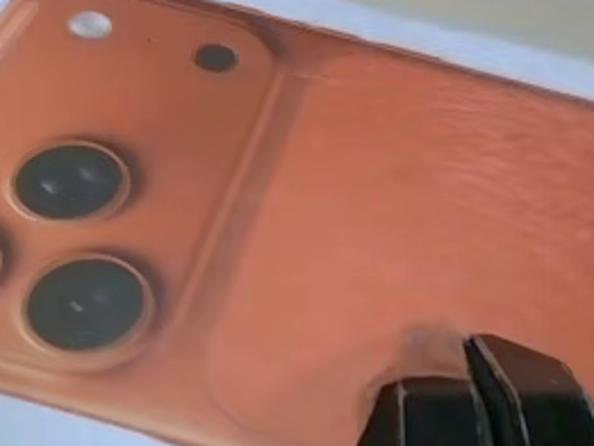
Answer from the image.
Which is the more distant of the spot at pixel (121, 442) and the spot at pixel (92, 153)? -> the spot at pixel (92, 153)
Ranking the spot at pixel (581, 333) and the spot at pixel (219, 96) by distance from the camera, which comes out farther? -> the spot at pixel (219, 96)
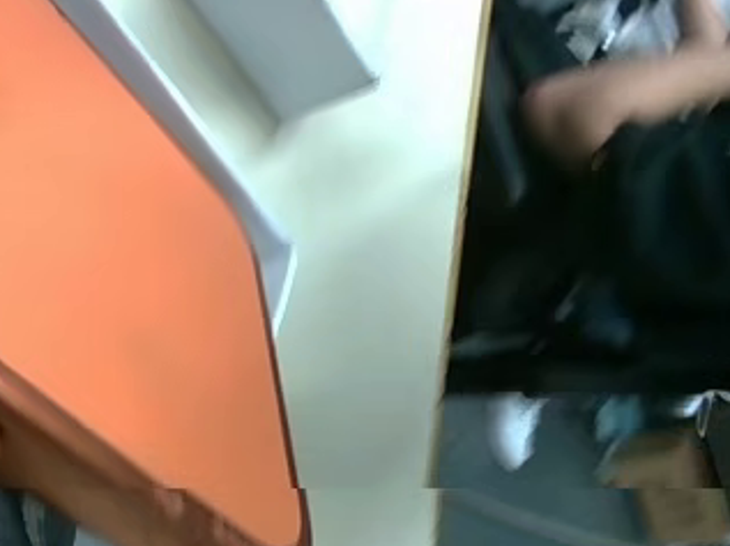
Which is the more distant of the spot at pixel (330, 194) and the spot at pixel (104, 448)? -> the spot at pixel (330, 194)
Ranking the spot at pixel (399, 217) and the spot at pixel (183, 524) by distance from the camera, which comes out farther? -> the spot at pixel (399, 217)
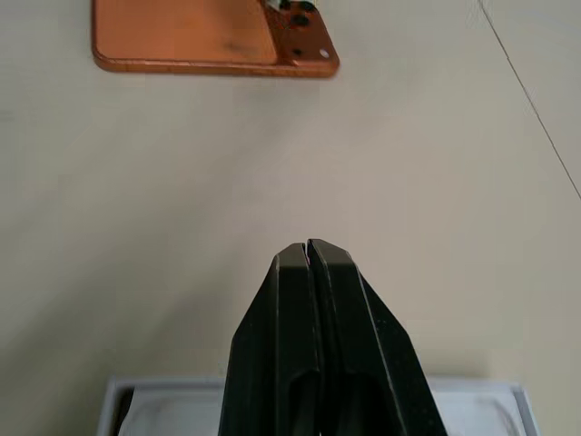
Which is the more distant of the spot at pixel (83, 22) and the spot at pixel (340, 56)? -> the spot at pixel (340, 56)
Ranking the spot at pixel (301, 15) and the spot at pixel (162, 89) by distance from the camera, which comes out farther? -> the spot at pixel (301, 15)
